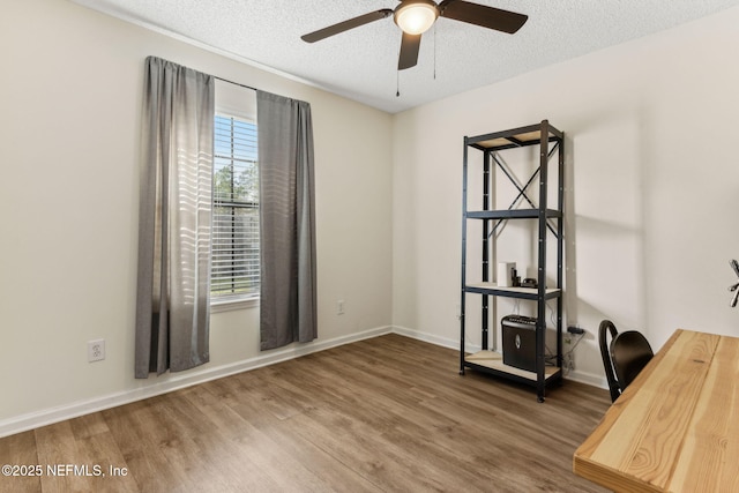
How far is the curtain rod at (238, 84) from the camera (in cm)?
304.9
